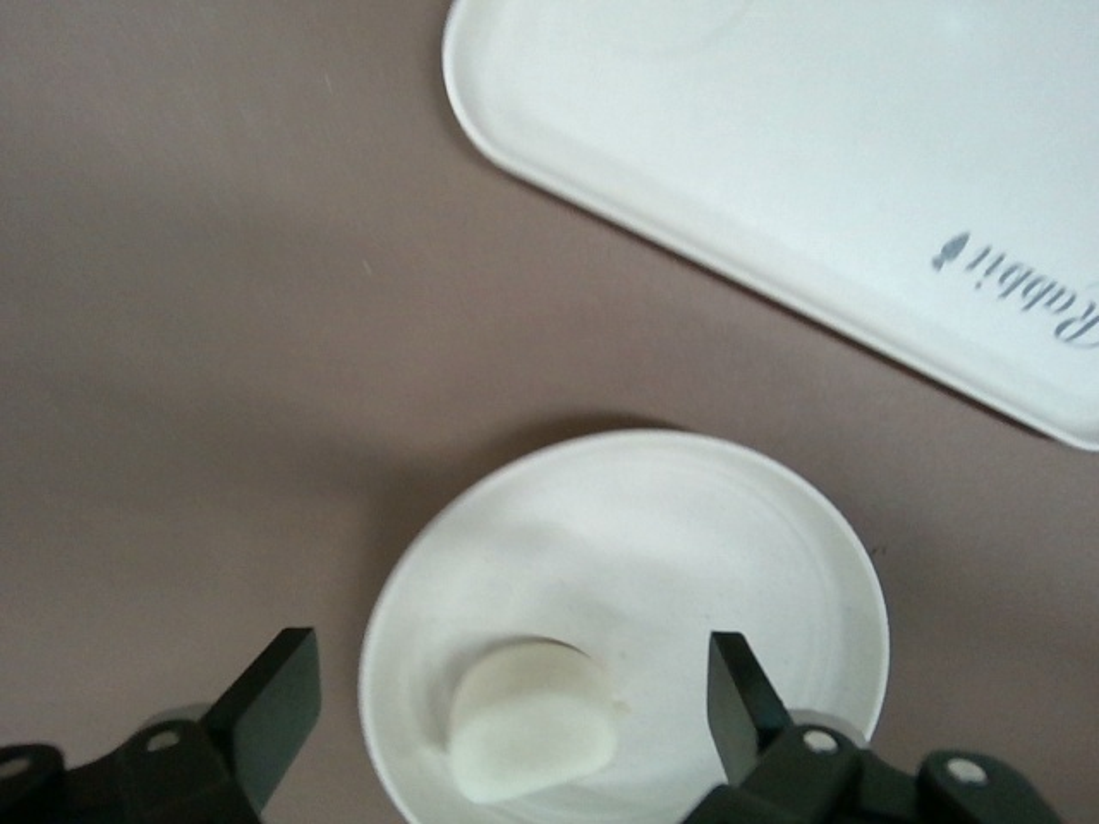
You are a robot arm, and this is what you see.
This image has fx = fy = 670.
In this image, is the bun narrower than 1.6 in? (Y/N)

N

How far does the camera sit from the bun in inches?

9.5 in from the camera.

